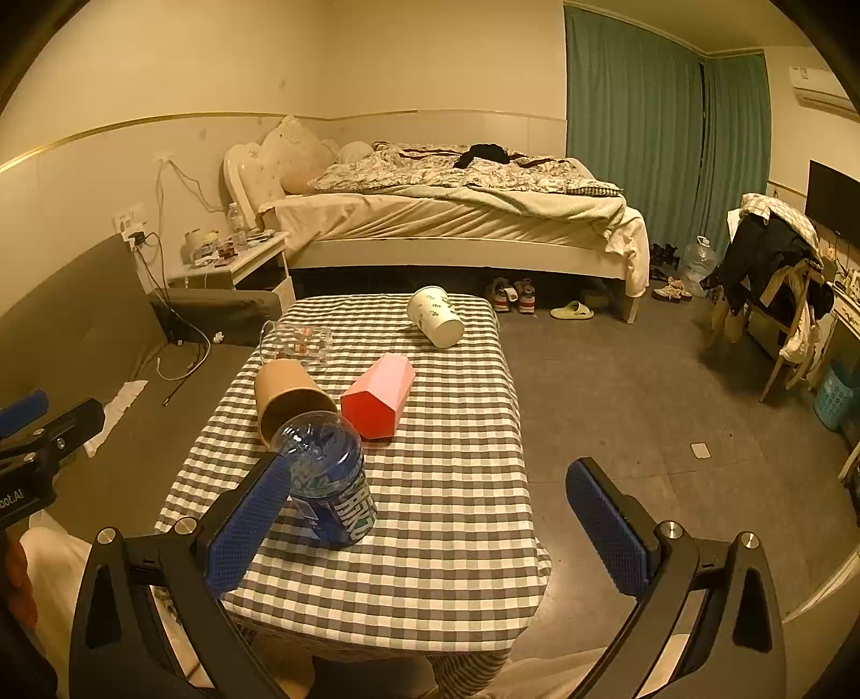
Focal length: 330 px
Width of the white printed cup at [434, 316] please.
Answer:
0.060 metres.
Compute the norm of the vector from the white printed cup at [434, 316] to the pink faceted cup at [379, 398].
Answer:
0.190 metres.
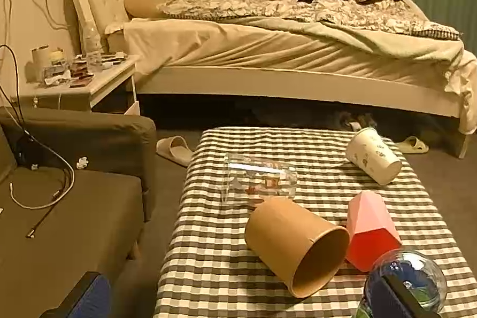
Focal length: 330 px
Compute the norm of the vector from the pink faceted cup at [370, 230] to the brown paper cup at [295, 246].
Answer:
0.097 metres.
